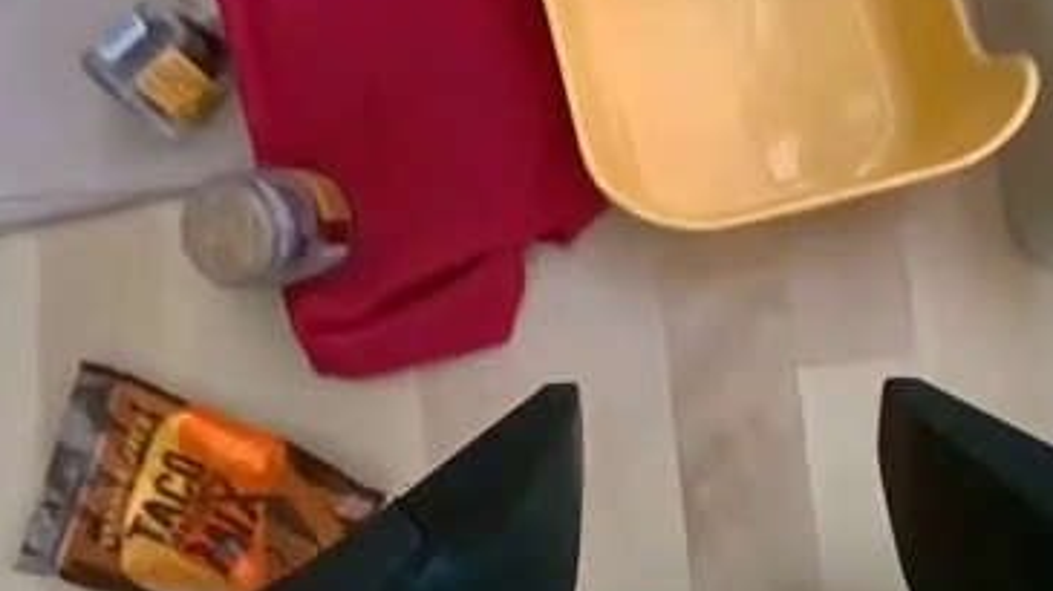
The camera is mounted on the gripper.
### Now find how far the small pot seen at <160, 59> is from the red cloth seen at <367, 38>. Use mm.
~74 mm

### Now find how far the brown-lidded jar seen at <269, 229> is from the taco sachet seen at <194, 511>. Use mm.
~111 mm

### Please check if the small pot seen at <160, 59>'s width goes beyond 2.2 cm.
Yes

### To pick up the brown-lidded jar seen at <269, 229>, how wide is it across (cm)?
My estimate is 3.7 cm.

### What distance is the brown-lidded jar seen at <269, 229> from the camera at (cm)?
I'd estimate 29.7 cm.

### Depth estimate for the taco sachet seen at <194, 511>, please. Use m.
0.329 m.

